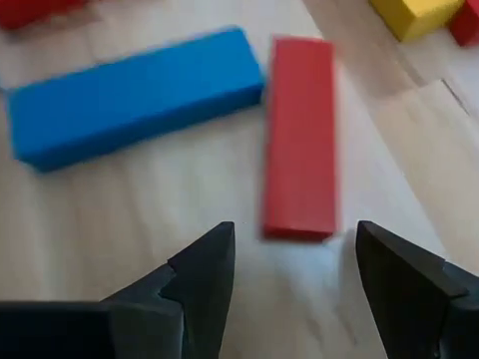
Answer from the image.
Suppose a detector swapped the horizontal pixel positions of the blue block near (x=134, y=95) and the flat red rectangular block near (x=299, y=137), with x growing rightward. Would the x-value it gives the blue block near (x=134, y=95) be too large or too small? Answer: Too large
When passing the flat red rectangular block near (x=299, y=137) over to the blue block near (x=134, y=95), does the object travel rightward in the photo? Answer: No
